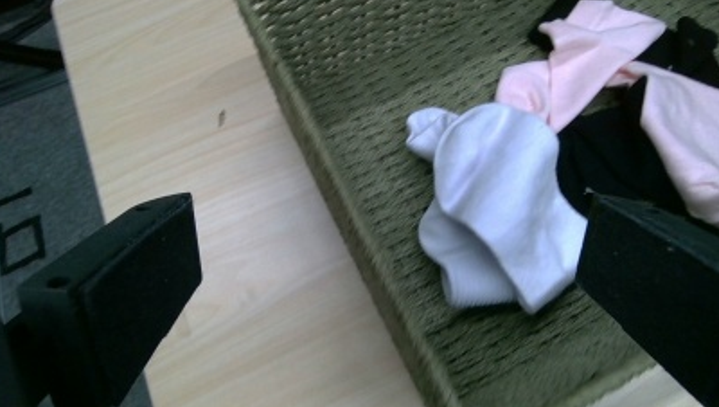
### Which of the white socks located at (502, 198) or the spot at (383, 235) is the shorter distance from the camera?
the white socks located at (502, 198)

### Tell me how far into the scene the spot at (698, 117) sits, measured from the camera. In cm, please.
27.3 centimetres

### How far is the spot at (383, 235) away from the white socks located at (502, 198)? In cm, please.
8.4 centimetres

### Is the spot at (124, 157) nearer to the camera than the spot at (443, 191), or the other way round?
the spot at (443, 191)

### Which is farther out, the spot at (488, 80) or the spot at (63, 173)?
the spot at (63, 173)

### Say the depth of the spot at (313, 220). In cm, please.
28.9 centimetres

